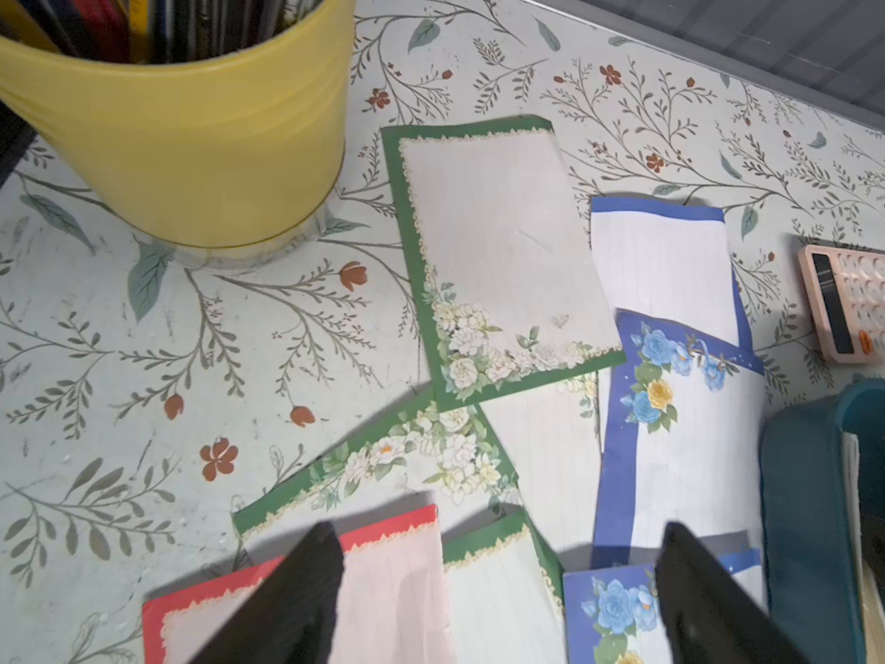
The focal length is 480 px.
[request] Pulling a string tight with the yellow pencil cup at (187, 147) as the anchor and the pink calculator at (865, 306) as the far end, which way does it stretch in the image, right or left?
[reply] right
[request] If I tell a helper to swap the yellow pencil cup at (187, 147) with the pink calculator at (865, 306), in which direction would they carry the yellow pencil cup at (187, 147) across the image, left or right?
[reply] right
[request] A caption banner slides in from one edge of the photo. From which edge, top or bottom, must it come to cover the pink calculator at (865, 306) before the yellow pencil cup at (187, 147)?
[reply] bottom
